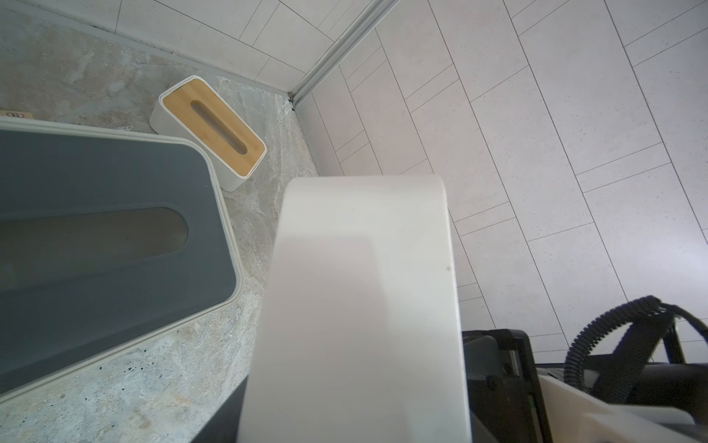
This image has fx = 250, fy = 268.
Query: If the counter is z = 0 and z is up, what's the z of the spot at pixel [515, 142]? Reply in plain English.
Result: Its height is 48.0 cm.
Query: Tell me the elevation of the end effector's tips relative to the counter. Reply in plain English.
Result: The tips are 37.3 cm up.
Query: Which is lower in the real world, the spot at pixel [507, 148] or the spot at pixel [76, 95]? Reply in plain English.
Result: It's the spot at pixel [76, 95].
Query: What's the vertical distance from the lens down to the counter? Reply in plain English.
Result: It's 44.4 cm up.
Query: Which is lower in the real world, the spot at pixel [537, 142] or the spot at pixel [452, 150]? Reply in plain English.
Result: The spot at pixel [452, 150] is lower.
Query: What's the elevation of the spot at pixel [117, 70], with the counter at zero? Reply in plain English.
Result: Its height is 0.0 cm.
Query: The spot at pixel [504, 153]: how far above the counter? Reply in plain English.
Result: It's 45.4 cm up.
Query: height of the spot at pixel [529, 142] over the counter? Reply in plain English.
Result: It's 50.1 cm up.
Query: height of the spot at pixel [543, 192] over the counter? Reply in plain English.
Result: It's 49.2 cm up.
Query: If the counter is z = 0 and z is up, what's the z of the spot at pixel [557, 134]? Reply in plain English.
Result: It's 54.7 cm up.
